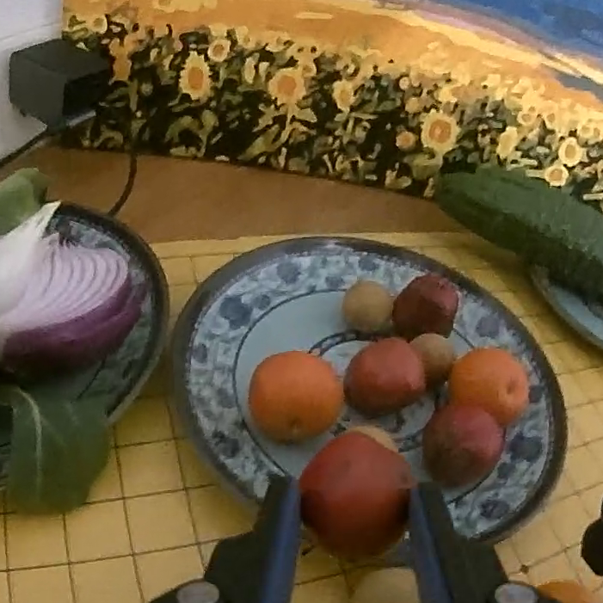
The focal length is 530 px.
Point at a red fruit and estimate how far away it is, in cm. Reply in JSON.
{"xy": [353, 489], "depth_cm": 12.2}
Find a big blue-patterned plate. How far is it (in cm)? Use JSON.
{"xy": [277, 298], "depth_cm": 25.6}
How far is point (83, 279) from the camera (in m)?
0.174
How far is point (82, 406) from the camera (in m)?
0.165
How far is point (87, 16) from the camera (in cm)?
26.8
